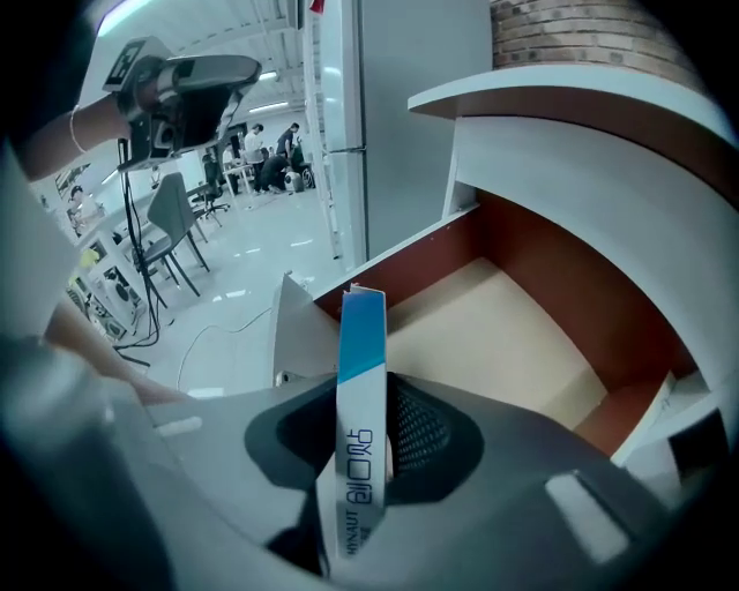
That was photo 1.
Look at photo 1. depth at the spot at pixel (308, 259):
1.241 m.
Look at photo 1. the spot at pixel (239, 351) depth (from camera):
0.689 m.
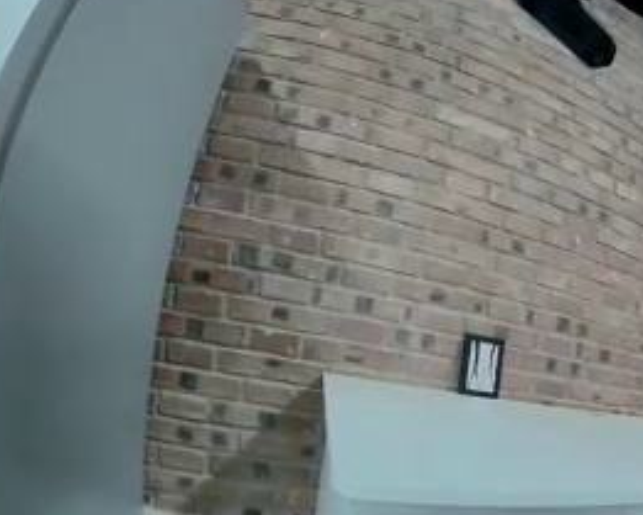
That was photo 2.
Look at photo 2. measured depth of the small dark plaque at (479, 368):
0.796 m.
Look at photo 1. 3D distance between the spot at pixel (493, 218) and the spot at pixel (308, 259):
1.232 m.
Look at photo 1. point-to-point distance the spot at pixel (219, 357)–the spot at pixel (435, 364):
0.962 m.
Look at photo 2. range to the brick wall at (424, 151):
0.907 m.
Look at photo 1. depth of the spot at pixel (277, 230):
1.670 m.
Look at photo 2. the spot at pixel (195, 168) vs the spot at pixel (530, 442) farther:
The spot at pixel (195, 168).
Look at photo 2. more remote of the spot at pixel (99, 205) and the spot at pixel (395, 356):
The spot at pixel (395, 356).
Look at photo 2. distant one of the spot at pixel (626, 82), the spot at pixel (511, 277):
The spot at pixel (626, 82).
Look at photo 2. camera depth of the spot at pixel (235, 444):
0.771 m.
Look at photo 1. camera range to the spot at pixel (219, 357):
0.654 m.
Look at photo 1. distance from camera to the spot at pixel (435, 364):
0.186 m.
